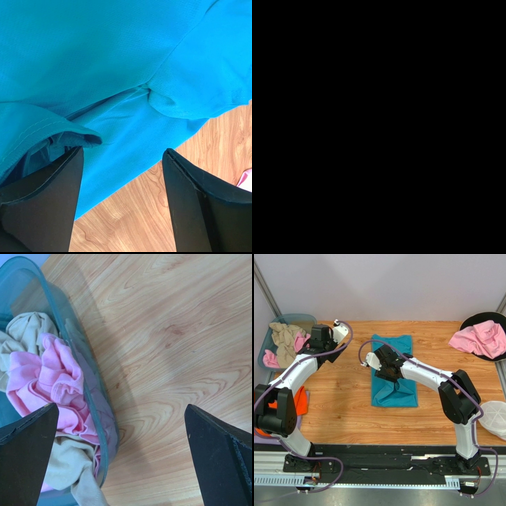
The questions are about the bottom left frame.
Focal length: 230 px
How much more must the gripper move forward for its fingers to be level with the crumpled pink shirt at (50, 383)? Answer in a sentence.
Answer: That'd be 8.0 cm.
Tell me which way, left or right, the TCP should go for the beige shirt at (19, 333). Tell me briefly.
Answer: Left, I think.
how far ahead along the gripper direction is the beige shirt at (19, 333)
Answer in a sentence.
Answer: I'd say 25.2 cm.
